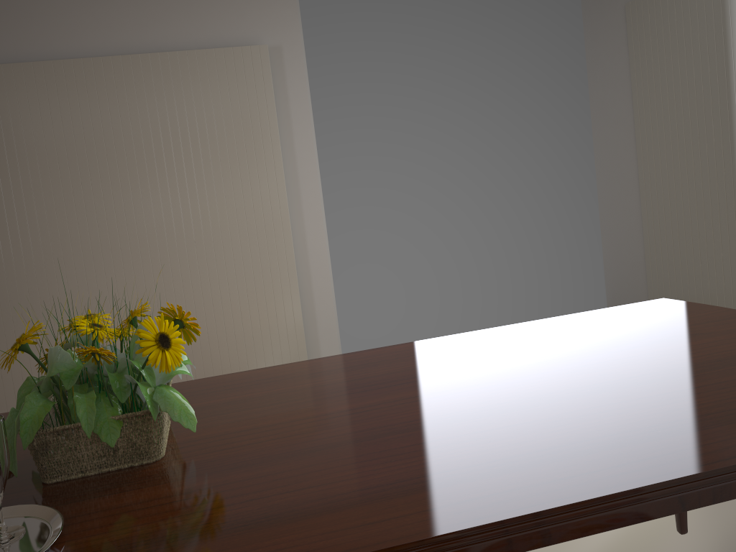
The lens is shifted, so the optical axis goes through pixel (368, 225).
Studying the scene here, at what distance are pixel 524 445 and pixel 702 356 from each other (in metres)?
0.46

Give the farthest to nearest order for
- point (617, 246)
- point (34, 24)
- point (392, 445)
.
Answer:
point (617, 246) > point (34, 24) > point (392, 445)

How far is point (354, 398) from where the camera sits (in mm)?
1111

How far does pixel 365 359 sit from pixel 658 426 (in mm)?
618

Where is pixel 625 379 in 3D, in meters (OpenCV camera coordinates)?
(0.43, 0.26, 1.05)

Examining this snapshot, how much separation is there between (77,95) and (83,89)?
44 millimetres

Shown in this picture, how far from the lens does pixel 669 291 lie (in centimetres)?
367

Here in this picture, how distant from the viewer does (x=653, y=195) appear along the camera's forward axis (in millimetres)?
3699

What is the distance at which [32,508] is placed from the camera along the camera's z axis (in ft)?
2.71

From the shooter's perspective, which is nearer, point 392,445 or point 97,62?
point 392,445

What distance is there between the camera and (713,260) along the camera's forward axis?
10.8ft

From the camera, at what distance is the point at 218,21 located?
145 inches

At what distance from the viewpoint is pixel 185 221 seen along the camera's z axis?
12.0ft

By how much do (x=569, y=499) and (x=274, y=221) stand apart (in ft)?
10.4

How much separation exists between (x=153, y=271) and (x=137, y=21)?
4.67 feet

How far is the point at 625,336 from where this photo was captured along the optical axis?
1282 mm

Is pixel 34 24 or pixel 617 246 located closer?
pixel 34 24

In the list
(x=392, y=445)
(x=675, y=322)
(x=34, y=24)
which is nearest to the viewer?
(x=392, y=445)

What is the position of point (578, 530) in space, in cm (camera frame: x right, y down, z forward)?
(23, 34, 71)

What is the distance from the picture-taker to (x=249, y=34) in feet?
12.3

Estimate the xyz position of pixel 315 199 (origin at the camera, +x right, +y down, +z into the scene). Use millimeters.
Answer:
(-318, -157, 3875)

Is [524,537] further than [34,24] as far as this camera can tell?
No

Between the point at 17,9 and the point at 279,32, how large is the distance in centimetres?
142
